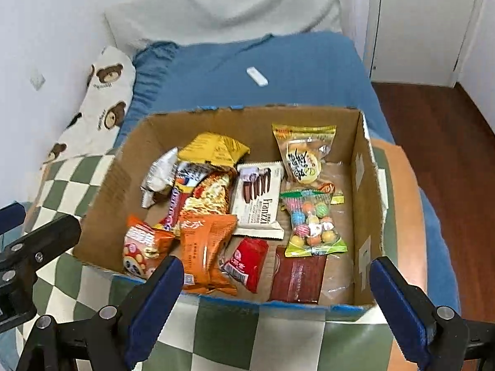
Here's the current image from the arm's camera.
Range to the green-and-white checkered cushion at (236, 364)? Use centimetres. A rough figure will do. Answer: 26 cm
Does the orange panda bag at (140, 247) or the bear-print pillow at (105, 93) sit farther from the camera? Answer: the bear-print pillow
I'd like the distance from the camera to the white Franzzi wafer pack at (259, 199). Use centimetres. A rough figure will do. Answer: 35 cm
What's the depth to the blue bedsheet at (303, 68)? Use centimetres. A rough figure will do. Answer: 116 cm
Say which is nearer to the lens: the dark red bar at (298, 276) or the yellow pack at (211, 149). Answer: the dark red bar
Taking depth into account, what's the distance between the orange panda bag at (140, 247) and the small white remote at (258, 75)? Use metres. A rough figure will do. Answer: 1.08 m
